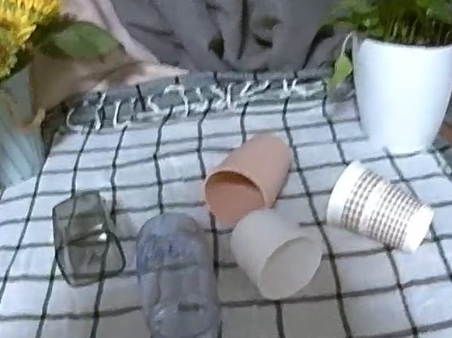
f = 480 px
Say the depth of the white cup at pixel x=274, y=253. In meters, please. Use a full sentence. The camera sees the white cup at pixel x=274, y=253 at a depth of 0.407 m.
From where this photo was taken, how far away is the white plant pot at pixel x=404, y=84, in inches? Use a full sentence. The range from the camera to the white plant pot at pixel x=404, y=84 is 20.9 in.
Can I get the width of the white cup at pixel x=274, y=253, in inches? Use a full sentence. The breadth of the white cup at pixel x=274, y=253 is about 2.4 in.
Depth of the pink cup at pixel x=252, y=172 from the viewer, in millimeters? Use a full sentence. The z-distance from the camera to the pink cup at pixel x=252, y=172 is 482 mm.
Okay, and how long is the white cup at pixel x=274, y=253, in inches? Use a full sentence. The real-world length of the white cup at pixel x=274, y=253 comes to approximately 3.4 in.
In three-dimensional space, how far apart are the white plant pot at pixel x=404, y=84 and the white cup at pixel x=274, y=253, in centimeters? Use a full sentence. Measured point to point, the white plant pot at pixel x=404, y=84 and the white cup at pixel x=274, y=253 are 28.3 cm apart.
